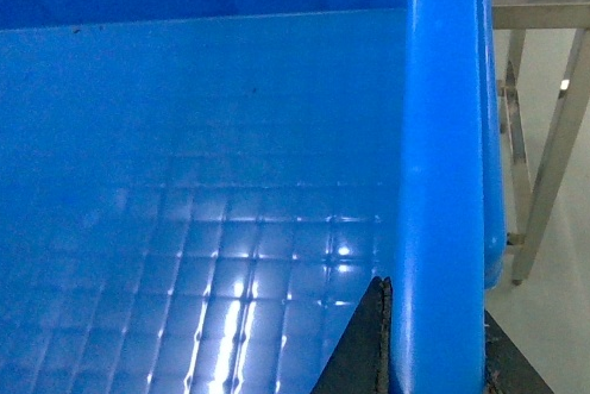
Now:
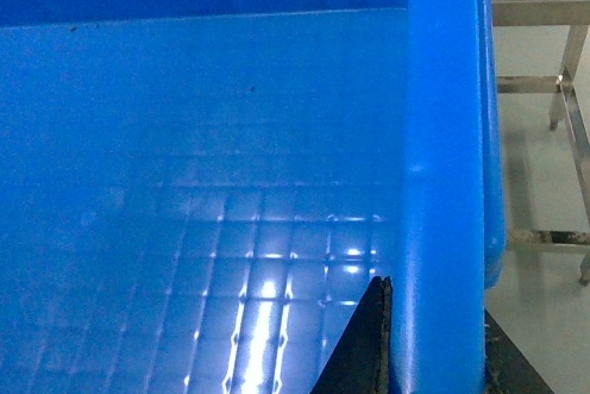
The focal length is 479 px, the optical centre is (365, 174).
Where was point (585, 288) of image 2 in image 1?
[517, 288]
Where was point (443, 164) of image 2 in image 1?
moved
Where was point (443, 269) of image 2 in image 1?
on the gripper
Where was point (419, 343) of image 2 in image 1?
on the gripper
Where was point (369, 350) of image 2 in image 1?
on the gripper
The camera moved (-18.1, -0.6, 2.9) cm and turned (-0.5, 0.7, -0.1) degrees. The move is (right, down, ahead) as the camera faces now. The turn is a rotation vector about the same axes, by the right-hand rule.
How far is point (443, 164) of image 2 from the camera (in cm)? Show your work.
Match in image 1: it moved, so can't triangulate
Depth ≈ 8.7 cm
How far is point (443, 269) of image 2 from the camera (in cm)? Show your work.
Match in image 1: it moves with the camera, so can't triangulate
Depth ≈ 7.9 cm
